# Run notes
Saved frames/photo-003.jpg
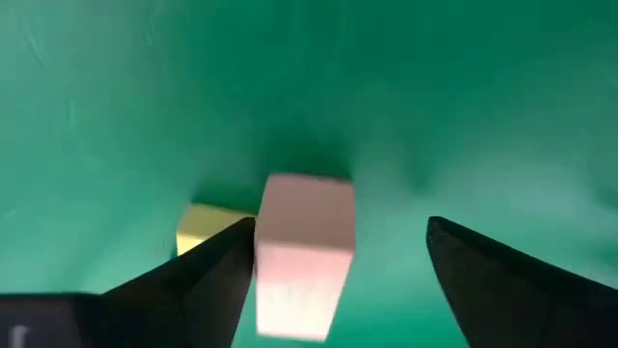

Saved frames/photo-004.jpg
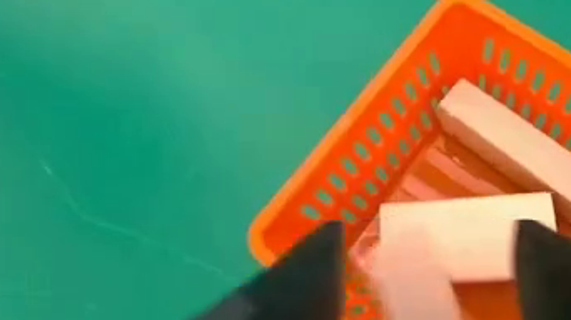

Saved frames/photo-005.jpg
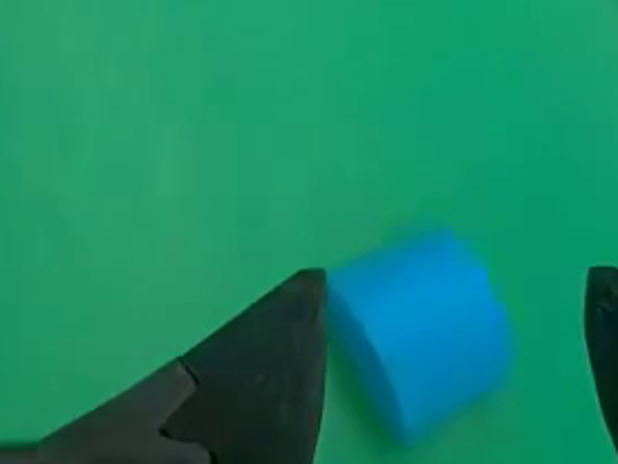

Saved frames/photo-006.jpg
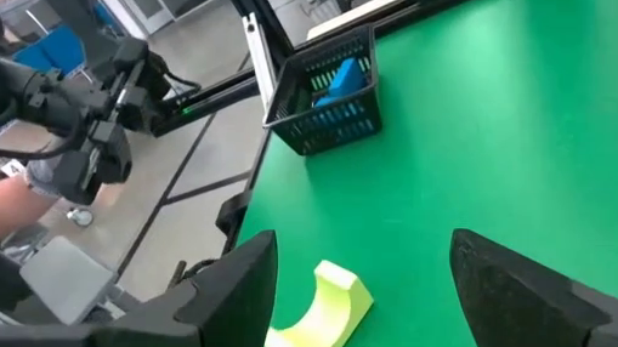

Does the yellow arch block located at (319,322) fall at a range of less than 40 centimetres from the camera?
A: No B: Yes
B: Yes
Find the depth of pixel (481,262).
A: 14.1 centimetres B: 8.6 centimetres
B: 8.6 centimetres
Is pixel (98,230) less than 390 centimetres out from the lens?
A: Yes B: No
A: Yes
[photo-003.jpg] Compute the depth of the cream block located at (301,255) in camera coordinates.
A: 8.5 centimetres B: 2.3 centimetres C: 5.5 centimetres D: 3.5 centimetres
A: 8.5 centimetres
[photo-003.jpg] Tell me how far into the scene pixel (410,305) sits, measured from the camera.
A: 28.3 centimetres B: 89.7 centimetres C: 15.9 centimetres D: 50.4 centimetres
C: 15.9 centimetres
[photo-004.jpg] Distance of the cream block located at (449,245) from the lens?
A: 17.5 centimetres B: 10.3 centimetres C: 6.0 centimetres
A: 17.5 centimetres
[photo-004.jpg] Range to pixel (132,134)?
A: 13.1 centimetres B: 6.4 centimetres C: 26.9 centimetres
C: 26.9 centimetres
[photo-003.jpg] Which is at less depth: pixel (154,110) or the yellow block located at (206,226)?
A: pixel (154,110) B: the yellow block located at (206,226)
A: pixel (154,110)
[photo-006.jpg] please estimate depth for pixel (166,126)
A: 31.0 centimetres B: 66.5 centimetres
B: 66.5 centimetres
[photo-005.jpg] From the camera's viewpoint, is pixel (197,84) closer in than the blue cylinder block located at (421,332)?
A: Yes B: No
B: No
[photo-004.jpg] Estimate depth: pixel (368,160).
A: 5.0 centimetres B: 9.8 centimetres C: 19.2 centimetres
C: 19.2 centimetres
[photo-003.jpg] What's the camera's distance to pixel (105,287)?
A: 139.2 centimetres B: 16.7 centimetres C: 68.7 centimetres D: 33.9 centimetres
B: 16.7 centimetres
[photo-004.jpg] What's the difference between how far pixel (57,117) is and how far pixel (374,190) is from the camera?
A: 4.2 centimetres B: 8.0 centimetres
B: 8.0 centimetres
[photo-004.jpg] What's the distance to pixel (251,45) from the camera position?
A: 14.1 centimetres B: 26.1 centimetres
B: 26.1 centimetres
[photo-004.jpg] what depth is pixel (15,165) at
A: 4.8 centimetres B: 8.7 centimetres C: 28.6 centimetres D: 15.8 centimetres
C: 28.6 centimetres
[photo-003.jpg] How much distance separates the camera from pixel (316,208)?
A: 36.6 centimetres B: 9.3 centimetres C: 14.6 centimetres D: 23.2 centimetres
B: 9.3 centimetres
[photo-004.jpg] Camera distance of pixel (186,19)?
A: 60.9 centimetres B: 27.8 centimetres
B: 27.8 centimetres
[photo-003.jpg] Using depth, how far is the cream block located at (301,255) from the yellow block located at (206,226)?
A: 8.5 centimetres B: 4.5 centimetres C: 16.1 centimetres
B: 4.5 centimetres
